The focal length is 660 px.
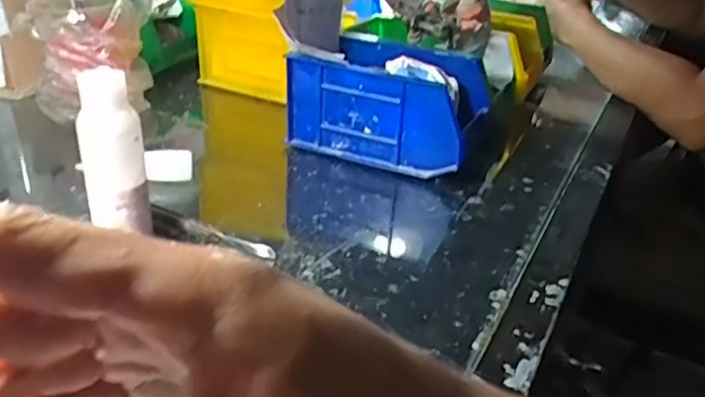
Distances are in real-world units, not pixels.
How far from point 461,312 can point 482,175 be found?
0.788ft

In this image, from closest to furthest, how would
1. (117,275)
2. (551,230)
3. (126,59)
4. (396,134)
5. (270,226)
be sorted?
(117,275) → (551,230) → (396,134) → (126,59) → (270,226)

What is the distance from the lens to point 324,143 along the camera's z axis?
1.959 feet

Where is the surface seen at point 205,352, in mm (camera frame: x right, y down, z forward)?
(-31, 32, 137)

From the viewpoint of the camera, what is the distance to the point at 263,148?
747 mm

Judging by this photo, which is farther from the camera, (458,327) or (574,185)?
(574,185)

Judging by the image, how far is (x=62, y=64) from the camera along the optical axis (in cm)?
61.4

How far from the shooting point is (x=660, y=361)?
956 mm

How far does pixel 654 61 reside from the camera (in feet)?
2.232

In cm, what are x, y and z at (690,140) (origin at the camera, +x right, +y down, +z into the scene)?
(34.9, -6.0, 67.8)

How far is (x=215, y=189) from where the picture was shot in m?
0.814

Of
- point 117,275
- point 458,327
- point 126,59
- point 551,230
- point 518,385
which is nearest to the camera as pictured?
point 117,275

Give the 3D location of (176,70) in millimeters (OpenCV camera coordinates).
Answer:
(-200, -145, 747)

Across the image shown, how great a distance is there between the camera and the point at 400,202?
0.577m

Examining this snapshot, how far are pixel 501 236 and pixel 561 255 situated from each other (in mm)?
46

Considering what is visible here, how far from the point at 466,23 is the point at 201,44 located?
293 millimetres

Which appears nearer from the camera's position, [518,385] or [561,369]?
[518,385]

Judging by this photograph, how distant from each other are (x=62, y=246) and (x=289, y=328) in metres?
0.049

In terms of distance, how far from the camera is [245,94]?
71.8cm

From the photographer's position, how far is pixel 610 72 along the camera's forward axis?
0.847 m

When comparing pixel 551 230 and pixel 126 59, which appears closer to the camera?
pixel 551 230

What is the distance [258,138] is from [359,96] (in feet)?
0.712

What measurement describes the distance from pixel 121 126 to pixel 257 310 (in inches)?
11.72
